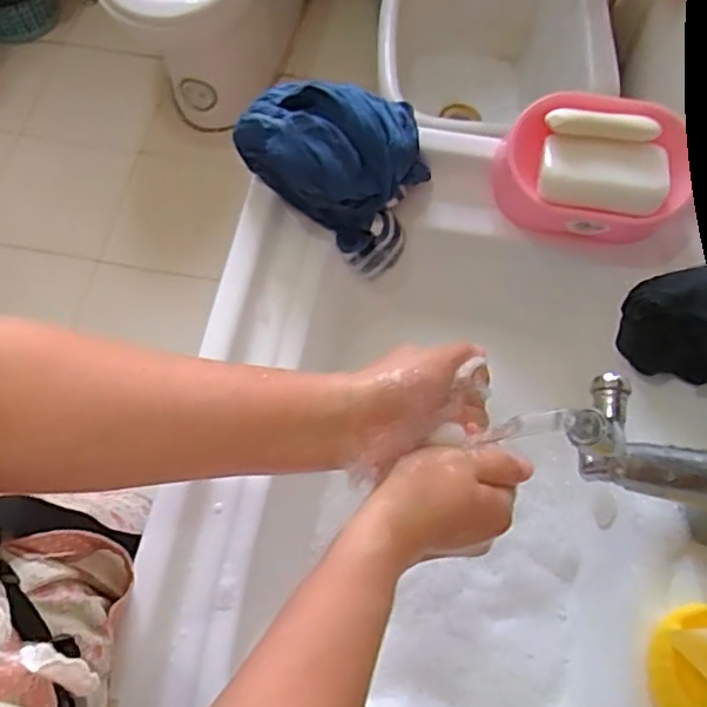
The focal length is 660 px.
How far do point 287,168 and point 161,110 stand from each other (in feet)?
4.243

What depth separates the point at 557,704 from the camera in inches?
20.70

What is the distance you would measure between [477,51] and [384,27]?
7.63 inches

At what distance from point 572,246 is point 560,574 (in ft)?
0.954

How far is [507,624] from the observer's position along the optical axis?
549mm

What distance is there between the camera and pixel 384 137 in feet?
1.772

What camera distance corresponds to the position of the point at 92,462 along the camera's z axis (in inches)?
12.91

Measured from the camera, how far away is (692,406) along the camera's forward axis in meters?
0.541

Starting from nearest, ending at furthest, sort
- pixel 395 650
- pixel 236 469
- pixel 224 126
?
pixel 236 469 < pixel 395 650 < pixel 224 126

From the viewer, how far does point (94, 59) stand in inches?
68.24

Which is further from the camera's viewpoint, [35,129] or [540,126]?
[35,129]

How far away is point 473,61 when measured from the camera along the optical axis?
1.346 metres

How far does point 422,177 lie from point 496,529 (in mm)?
333

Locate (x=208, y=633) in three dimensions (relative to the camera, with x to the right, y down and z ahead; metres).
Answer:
(-0.102, 0.197, 0.463)

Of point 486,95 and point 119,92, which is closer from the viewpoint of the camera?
point 486,95

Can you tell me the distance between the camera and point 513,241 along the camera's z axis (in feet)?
2.000

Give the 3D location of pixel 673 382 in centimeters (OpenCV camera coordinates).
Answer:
(26.8, 2.4, 55.1)

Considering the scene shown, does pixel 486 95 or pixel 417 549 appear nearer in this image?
pixel 417 549

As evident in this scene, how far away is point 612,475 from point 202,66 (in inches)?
51.98

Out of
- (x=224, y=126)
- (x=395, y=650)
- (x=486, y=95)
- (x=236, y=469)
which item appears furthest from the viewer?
(x=224, y=126)

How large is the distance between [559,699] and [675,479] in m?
0.234

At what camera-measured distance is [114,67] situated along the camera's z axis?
172.0cm

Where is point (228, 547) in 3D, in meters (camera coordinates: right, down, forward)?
(-0.093, 0.145, 0.490)
